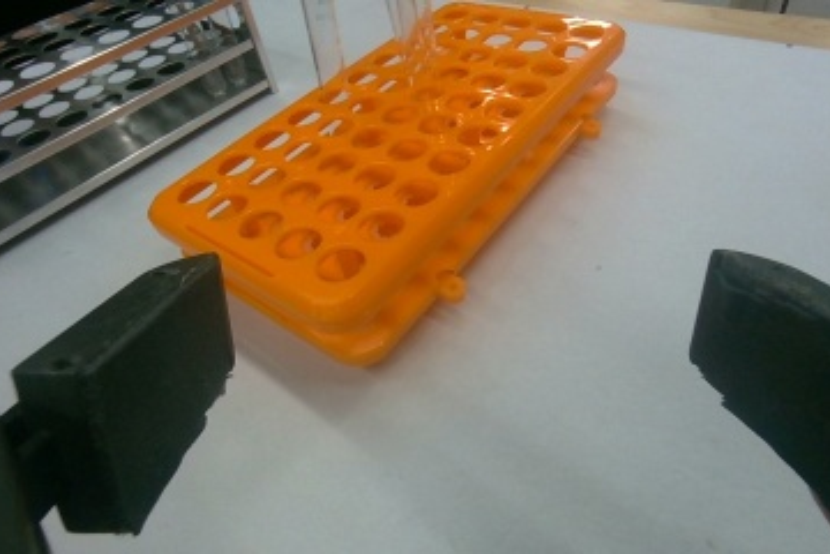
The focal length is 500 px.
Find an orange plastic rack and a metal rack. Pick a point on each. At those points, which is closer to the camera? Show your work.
Orange plastic rack: at (346, 206), depth ≈ 20.8 cm
Metal rack: at (72, 98), depth ≈ 30.9 cm
Depths: 20.8 < 30.9
Answer: orange plastic rack
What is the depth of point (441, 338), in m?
0.21
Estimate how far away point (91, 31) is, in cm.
31.2
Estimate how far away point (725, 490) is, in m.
0.16
